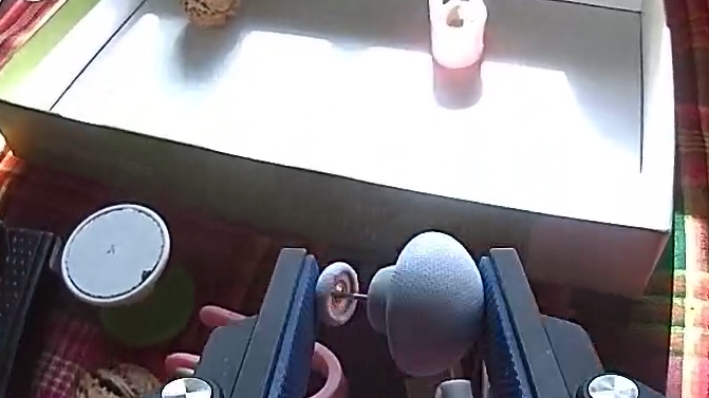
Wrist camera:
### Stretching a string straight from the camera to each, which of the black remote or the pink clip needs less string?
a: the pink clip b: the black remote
b

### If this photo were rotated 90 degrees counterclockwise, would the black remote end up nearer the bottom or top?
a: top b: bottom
b

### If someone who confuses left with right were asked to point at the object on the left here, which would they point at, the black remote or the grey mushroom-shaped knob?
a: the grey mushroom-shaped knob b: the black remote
a

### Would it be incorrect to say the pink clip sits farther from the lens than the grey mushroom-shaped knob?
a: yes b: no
b

